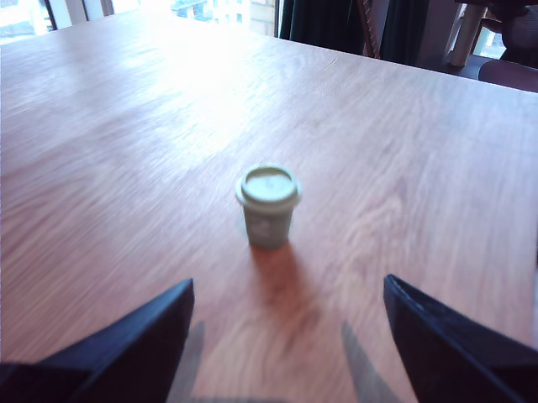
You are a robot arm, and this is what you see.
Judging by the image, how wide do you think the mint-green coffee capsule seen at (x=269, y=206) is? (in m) The mint-green coffee capsule seen at (x=269, y=206) is approximately 0.028 m in width.
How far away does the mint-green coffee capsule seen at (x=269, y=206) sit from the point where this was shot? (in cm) The camera sees the mint-green coffee capsule seen at (x=269, y=206) at a depth of 20.0 cm.
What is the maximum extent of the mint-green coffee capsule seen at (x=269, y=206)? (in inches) The span of the mint-green coffee capsule seen at (x=269, y=206) along its longest direction is 1.9 in.
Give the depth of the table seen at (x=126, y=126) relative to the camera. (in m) Along the camera's viewing axis, the table seen at (x=126, y=126) is 0.338 m out.
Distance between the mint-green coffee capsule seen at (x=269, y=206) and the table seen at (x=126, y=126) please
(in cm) The 3D distance between the mint-green coffee capsule seen at (x=269, y=206) and the table seen at (x=126, y=126) comes to 19.9 cm.
